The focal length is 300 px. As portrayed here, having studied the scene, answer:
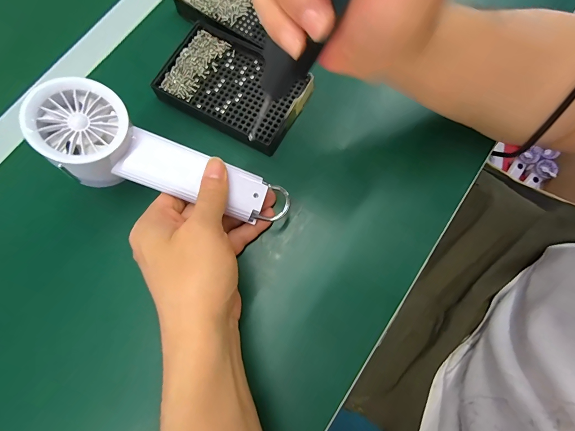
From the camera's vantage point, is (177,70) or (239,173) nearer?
(239,173)

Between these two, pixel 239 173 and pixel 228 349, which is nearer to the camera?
pixel 228 349

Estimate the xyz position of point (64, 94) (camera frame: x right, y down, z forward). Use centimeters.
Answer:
(-15.6, -8.4, 21.1)

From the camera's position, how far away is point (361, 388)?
0.389 m

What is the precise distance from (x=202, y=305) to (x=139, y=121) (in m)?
0.267

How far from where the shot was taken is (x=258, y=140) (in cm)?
29.3

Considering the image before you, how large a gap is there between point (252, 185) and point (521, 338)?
306mm

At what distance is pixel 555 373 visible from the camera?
0.256m

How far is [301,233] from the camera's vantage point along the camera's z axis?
28.6cm

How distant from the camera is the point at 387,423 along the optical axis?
390 mm

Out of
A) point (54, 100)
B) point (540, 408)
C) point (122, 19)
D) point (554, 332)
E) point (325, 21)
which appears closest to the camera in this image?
point (325, 21)

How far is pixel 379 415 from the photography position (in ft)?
1.284

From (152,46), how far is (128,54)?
1.09 inches

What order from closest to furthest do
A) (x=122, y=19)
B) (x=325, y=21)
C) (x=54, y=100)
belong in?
(x=325, y=21) → (x=54, y=100) → (x=122, y=19)

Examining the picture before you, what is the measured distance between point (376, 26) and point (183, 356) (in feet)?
0.688

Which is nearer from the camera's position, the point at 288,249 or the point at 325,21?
the point at 325,21

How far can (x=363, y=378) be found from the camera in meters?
0.390

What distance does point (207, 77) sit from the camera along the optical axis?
1.008 ft

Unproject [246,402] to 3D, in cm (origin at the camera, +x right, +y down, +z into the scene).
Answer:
(-2.9, 13.1, 21.3)

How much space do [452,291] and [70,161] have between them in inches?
17.94

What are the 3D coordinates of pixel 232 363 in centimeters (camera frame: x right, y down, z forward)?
(-3.8, 10.2, 20.7)

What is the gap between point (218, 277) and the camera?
0.646 ft

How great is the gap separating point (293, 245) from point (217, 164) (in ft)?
0.336
